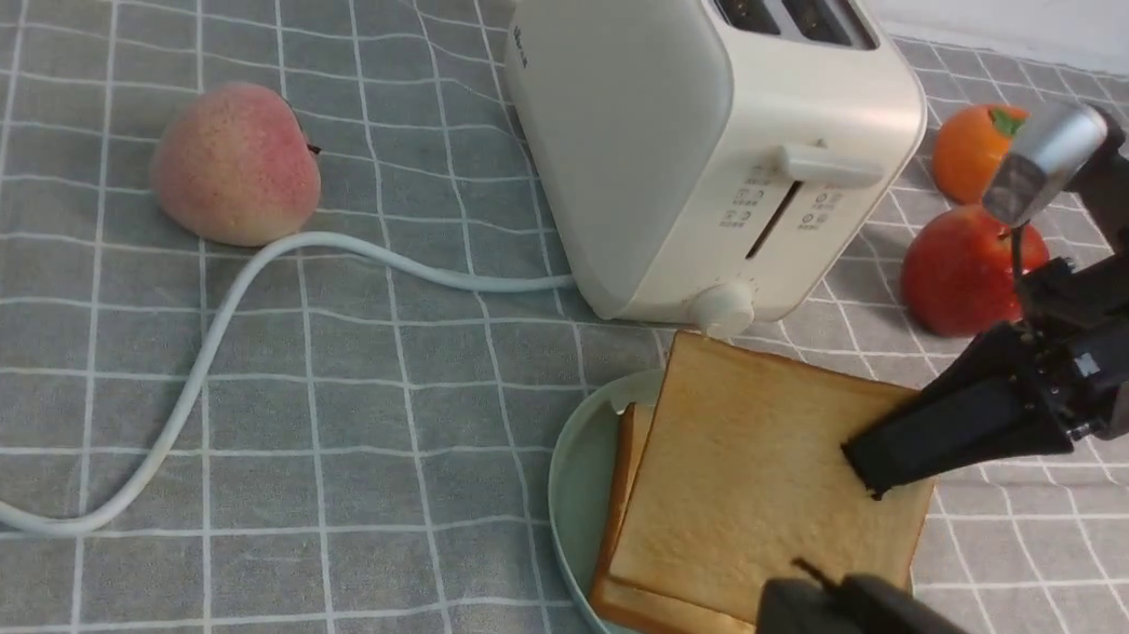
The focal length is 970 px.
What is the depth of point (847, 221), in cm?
45.6
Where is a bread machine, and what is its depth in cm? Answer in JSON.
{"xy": [723, 115], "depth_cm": 40.1}
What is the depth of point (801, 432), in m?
0.421
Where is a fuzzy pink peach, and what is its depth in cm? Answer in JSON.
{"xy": [233, 165], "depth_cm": 43.8}
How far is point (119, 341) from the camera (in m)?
0.429
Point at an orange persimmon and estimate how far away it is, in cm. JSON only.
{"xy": [978, 131], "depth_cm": 65.4}
